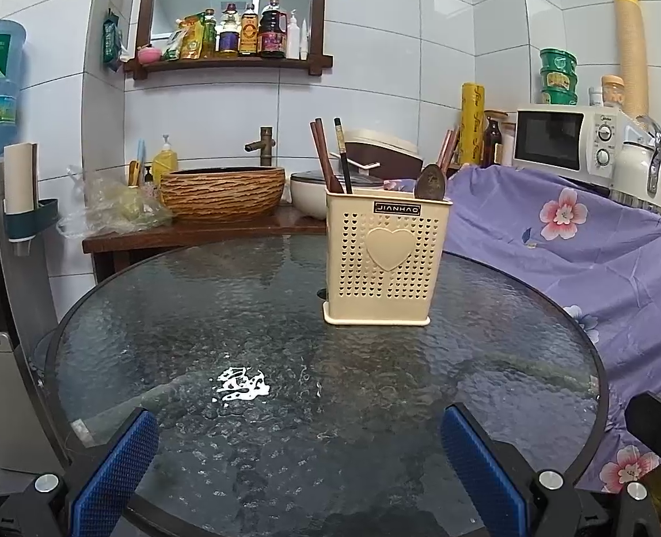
[request] How far from the spot at pixel 287,114 is the dull metal spoon seen at 431,185 (centimeters)? Return JSON.
[reply] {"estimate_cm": 103.9}
[request] Tell me the distance between the spot at pixel 372,152 and the spot at pixel 382,16. In centimeters, please. Return JSON.
[reply] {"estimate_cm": 70.0}
[request] What is the distance between the spot at pixel 291,128 and the spot at pixel 60,282, measured point to point (centimeters)? Return JSON.
[reply] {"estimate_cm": 98.6}
